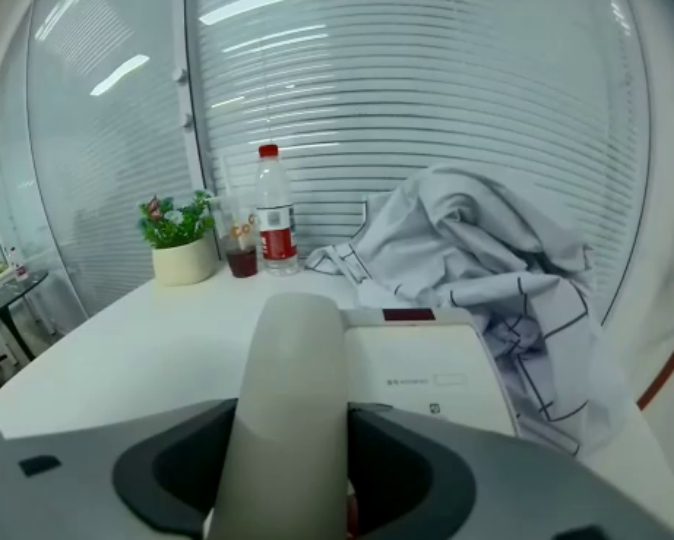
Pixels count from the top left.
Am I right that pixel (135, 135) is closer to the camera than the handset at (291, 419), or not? No
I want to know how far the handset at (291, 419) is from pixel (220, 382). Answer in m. 0.133 meters
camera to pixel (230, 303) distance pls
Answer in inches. 11.9 inches
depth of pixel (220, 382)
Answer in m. 0.174 meters
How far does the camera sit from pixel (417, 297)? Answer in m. 0.203 meters
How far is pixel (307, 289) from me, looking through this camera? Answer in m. 0.349 meters
